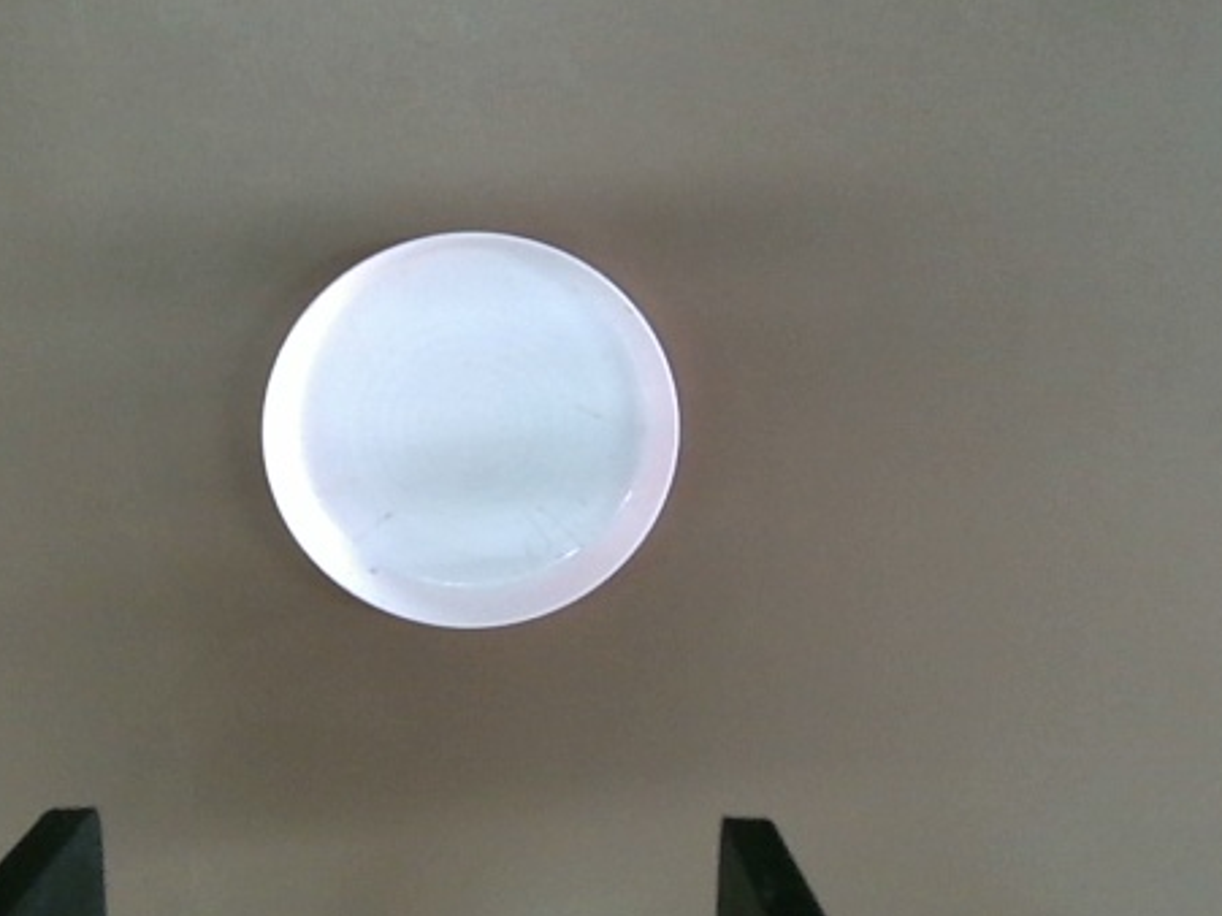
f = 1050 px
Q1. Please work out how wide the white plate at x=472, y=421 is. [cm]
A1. around 18.3 centimetres

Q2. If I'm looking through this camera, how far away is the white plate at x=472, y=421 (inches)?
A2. around 18.9 inches

